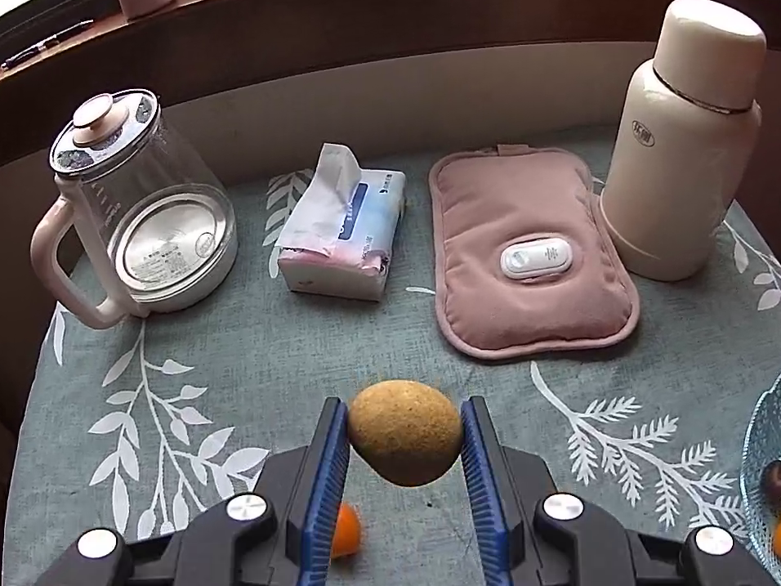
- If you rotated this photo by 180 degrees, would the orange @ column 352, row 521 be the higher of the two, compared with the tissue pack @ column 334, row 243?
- Yes
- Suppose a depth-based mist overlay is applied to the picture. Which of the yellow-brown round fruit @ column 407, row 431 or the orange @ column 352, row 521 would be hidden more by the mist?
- The orange
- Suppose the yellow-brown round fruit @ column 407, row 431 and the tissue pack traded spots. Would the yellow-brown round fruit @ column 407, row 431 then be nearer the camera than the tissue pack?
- No
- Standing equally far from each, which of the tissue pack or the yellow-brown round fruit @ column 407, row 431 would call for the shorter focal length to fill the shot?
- The tissue pack
